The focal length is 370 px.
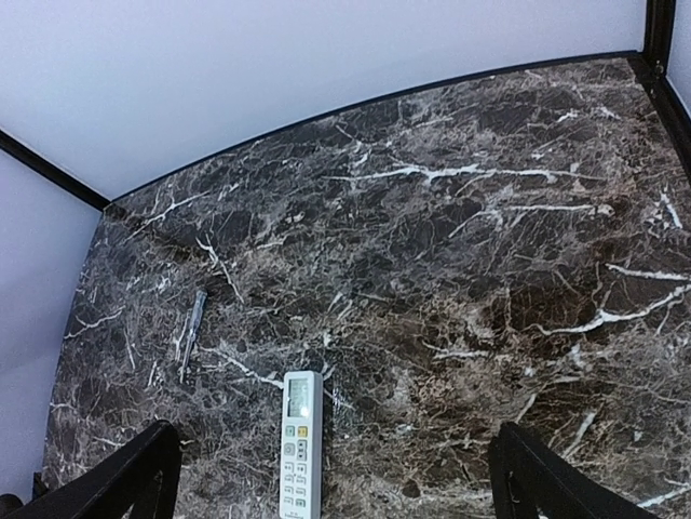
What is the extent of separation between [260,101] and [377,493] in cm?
54.5

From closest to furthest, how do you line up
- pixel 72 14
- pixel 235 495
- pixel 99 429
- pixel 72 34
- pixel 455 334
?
pixel 455 334 → pixel 235 495 → pixel 72 14 → pixel 72 34 → pixel 99 429

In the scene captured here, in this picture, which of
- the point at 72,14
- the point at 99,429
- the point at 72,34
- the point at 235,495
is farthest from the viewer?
the point at 99,429

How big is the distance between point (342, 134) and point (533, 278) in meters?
0.313

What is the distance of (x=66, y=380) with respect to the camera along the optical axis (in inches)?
24.27

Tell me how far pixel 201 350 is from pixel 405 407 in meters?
0.276

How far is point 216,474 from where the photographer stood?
364 mm

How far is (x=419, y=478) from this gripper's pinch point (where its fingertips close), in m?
0.233

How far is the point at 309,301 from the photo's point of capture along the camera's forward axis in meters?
0.401

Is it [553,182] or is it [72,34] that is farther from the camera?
[72,34]

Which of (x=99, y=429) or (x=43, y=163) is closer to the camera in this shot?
(x=99, y=429)

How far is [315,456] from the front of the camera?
1.013ft

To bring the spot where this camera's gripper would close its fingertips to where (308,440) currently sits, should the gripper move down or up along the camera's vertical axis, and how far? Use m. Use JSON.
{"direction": "down", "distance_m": 0.113}

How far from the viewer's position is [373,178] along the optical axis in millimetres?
428

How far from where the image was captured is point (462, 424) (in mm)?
275

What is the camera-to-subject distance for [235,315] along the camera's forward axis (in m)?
0.444

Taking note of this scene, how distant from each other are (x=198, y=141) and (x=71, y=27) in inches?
12.46

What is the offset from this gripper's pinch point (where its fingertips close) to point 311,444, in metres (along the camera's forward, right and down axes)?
(0.216, -0.022, 0.116)

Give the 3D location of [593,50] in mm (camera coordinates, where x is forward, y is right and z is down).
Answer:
(352, 341, -277)

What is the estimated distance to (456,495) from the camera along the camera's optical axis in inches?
9.87

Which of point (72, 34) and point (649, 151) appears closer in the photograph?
point (649, 151)

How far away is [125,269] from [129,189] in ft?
0.928

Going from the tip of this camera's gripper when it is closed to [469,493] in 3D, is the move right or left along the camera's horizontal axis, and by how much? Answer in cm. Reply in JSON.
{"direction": "right", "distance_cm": 10.9}

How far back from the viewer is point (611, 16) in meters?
0.303

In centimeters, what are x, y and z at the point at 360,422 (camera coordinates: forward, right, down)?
(31.9, 2.3, 14.8)

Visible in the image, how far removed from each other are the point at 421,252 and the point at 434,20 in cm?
29.1

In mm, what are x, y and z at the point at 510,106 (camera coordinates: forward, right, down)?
(375, 205, -180)
